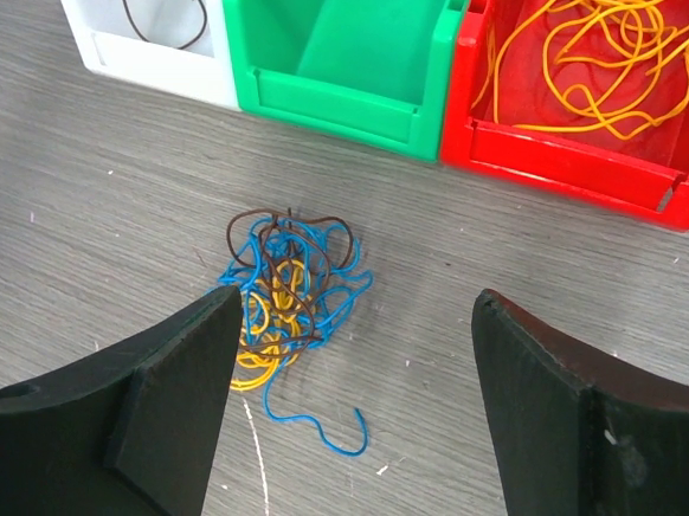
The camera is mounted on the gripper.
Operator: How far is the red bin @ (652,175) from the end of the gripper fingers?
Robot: ~15.4cm
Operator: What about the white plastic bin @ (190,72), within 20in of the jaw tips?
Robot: yes
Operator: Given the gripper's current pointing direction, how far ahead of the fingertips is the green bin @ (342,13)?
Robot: ~23.4cm
